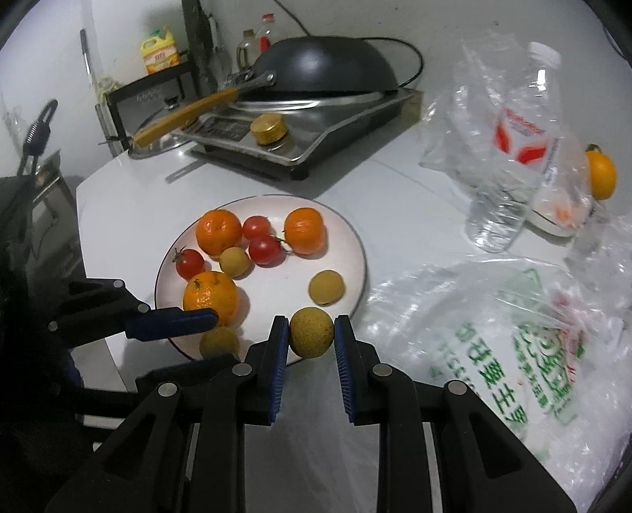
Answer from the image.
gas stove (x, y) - [298, 130]
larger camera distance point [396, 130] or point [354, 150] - Point [396, 130].
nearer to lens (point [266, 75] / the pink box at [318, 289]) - No pink box in this image.
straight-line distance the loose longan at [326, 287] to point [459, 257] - 0.15 m.
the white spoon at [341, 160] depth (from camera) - No white spoon in this image.
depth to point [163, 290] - 0.18 m.
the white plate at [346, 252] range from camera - 0.21 m.
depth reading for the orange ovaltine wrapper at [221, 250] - Not visible.
